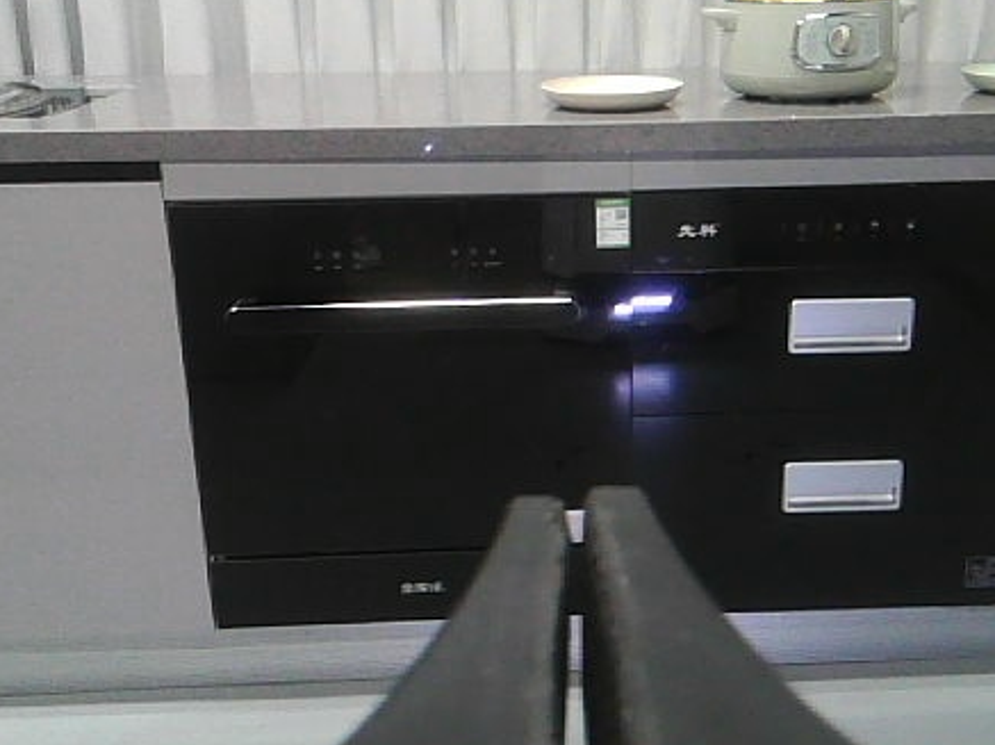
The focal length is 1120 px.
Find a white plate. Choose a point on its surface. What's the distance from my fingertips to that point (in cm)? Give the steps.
Where the fingertips would meet: at (572, 564), depth ~ 12.0 cm
White plate: at (584, 92), depth ~ 146.5 cm
Forward = object depth - fingertip depth = 146.5 - 12.0 = 134.5 cm
Right of the fingertips ~ 1.8 cm
Down from the fingertips ~ -27.9 cm
Distance = sqrt(forward**2 + right**2 + down**2) = sqrt(134.5**2 + 1.8**2 + (-27.9)**2) = 137.4 cm
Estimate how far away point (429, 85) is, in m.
1.77
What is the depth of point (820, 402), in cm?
151.2
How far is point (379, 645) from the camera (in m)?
1.59
